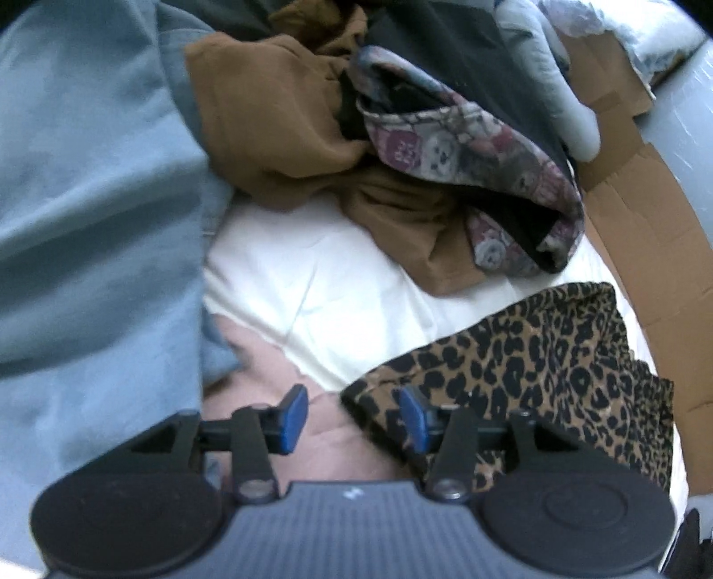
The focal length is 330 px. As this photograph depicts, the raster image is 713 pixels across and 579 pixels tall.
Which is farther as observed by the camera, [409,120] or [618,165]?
[618,165]

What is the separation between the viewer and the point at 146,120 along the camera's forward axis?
11.5cm

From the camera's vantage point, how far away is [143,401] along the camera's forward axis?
0.123 meters

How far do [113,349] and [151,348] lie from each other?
2.0 cm

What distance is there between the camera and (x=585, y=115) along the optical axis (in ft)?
1.109

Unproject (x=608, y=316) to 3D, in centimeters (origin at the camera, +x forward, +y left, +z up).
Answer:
(31.7, -30.5, 0.2)

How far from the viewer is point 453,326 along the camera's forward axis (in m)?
0.238

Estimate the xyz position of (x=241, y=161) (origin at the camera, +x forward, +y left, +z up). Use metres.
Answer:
(0.155, 0.060, 0.083)

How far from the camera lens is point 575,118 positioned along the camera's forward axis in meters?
0.325

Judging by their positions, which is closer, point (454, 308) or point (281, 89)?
point (281, 89)

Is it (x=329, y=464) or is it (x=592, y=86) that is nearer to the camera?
(x=329, y=464)

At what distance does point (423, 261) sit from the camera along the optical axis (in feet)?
0.710

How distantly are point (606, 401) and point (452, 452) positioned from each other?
307 mm

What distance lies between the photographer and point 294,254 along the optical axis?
0.666 ft

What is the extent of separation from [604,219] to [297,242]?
1.920ft

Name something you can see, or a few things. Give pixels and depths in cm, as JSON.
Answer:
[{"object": "blue-grey garment", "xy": [89, 200], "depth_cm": 9.9}, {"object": "pink cloth", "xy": [325, 440], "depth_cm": 17.6}]

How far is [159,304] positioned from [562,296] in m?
0.331

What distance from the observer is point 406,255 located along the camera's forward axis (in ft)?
0.712
